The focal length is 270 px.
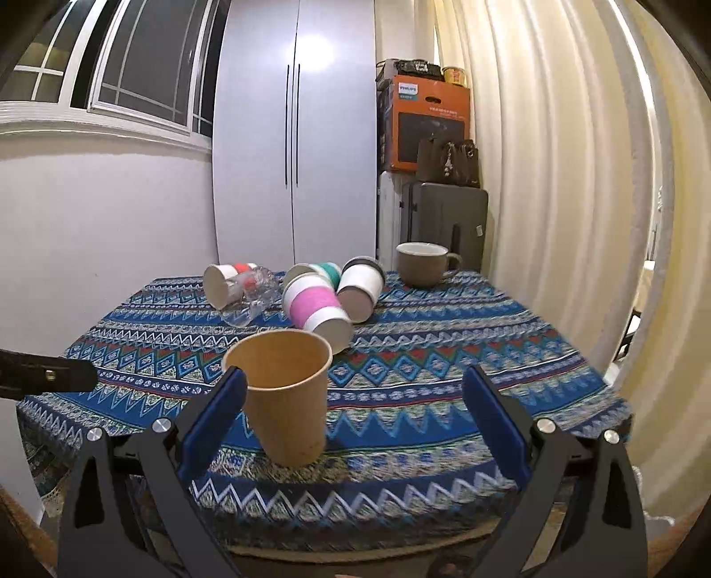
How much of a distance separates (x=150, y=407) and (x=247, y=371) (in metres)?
0.149

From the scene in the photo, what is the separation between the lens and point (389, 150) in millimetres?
1260

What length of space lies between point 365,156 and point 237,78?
97.4cm

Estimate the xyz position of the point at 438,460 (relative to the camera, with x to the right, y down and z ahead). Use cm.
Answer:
(6.6, 12.6, 17.3)

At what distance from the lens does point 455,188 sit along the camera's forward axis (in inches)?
42.08

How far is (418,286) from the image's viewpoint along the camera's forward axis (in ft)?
1.686

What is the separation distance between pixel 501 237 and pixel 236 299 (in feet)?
3.670

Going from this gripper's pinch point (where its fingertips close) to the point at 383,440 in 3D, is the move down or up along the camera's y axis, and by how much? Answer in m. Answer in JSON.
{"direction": "down", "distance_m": 0.080}

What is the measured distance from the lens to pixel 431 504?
140 mm

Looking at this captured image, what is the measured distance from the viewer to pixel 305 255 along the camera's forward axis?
5.430ft

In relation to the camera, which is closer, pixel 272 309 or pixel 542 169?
pixel 272 309

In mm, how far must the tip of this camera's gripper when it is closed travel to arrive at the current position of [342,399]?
129

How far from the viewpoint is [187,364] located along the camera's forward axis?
0.276 m

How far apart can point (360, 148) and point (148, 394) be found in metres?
1.571

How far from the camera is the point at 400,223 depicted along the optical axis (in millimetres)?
1349

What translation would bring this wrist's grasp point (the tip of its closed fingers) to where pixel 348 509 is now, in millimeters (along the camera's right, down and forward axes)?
(-4, 105, 10)

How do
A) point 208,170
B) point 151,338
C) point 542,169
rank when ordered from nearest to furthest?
point 151,338
point 542,169
point 208,170

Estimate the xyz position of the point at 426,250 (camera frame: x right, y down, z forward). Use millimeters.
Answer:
(153, -94, 544)

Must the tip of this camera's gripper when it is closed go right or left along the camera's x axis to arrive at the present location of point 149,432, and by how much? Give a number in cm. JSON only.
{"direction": "left", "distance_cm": 6.3}

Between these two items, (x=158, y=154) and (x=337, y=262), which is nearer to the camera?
(x=158, y=154)

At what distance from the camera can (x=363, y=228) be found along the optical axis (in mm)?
1623

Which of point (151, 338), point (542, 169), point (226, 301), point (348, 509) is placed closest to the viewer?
point (348, 509)

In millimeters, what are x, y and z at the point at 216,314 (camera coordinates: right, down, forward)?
(-219, 31, 399)

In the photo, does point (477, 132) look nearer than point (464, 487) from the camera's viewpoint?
No

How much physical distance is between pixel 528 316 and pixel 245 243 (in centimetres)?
157.6

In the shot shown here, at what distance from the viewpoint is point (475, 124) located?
3.618ft

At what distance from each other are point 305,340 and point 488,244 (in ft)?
4.055
